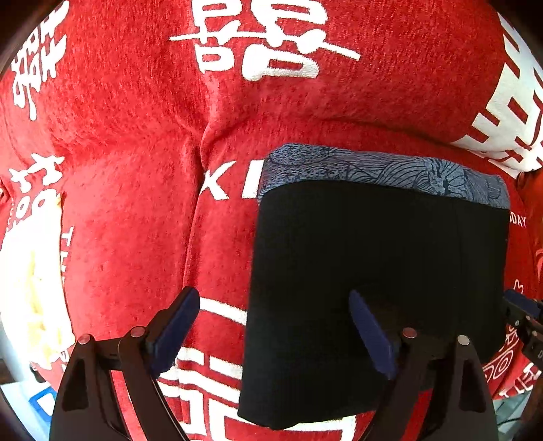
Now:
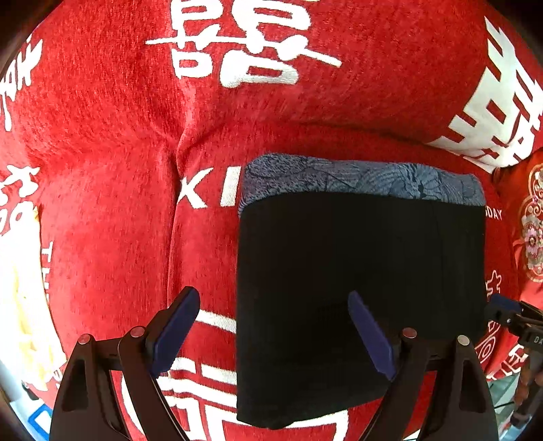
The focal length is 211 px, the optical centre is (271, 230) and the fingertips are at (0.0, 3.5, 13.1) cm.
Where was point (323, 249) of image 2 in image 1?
[340, 237]
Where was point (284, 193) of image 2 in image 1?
[304, 180]
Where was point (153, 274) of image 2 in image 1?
[171, 263]
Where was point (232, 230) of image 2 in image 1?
[252, 221]
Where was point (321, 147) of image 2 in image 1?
[344, 143]
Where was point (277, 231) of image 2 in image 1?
[295, 219]
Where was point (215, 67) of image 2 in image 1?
[237, 61]
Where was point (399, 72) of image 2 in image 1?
[419, 66]
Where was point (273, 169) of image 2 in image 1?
[294, 157]
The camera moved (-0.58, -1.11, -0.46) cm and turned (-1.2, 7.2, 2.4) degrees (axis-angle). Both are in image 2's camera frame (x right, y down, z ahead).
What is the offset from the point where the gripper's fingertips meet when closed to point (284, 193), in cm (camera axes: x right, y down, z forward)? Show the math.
Match in image 1: (304, 180)
Lens distortion: small
Corrected for the turn = (304, 180) rotated by (1.2, -7.2, -2.4) degrees = (275, 175)
Disparity in y = 175 - 193 = -18 px
Pixels from centre = 175 - 230 = -55 px
Depth = (focal length * move down - pixels from centre * move ahead) / disparity = (211 * (-1.11) - (-55) * (-0.46)) / (-18) = (-234.21 - 25.3) / (-18) = -259.51 / (-18) = 14.4 cm
Right of the camera = (x - centre x) * depth / focal length = (284 - 271) * 14.4 / 211 = 0.9 cm
Down from the camera = (y - centre y) * depth / focal length = (193 - 230) * 14.4 / 211 = -2.5 cm
Offset = (right, down, depth) - fingertips = (0.9, -2.5, 14.4) - (0.0, 3.5, 13.1) = (0.9, -6.0, 1.3) cm
Between the fingers? no
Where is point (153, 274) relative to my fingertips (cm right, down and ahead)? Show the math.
Match in image 1: (171, 263)
Lens distortion: too large to triangulate
Estimated depth ≈ 19.2 cm
Right of the camera ≈ -12.2 cm
Down from the camera ≈ 4.6 cm
Offset = (right, down, depth) - fingertips = (-12.2, 4.6, 19.2) - (0.0, 3.5, 13.1) = (-12.2, 1.1, 6.1) cm
Between the fingers? no
